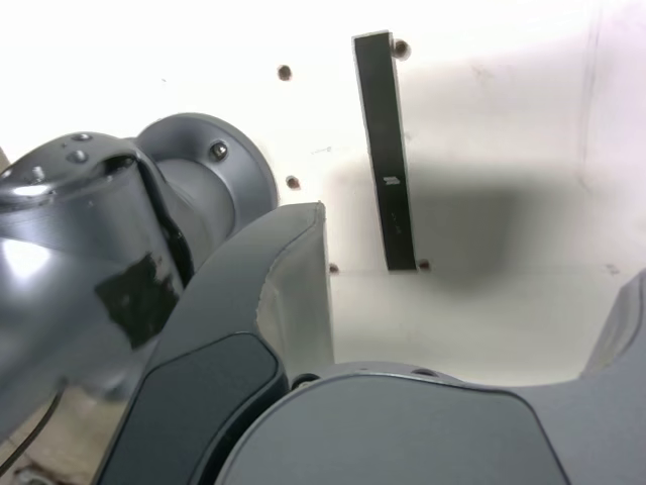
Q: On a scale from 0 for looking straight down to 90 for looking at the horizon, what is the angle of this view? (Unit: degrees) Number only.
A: 35
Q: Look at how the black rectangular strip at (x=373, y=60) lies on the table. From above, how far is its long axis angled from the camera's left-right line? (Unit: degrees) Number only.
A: 78
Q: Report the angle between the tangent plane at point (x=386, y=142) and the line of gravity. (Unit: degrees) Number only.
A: 90
